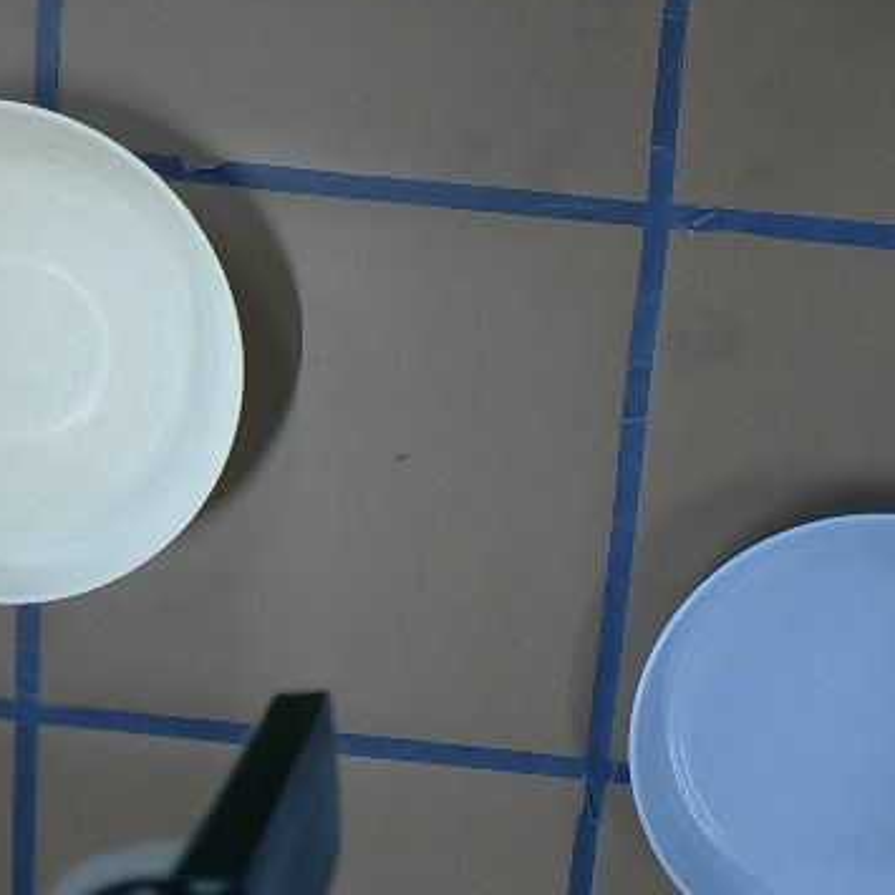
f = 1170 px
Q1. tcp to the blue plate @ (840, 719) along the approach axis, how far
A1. about 32.0 centimeters

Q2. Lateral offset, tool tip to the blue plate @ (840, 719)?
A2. right by 9.0 centimeters

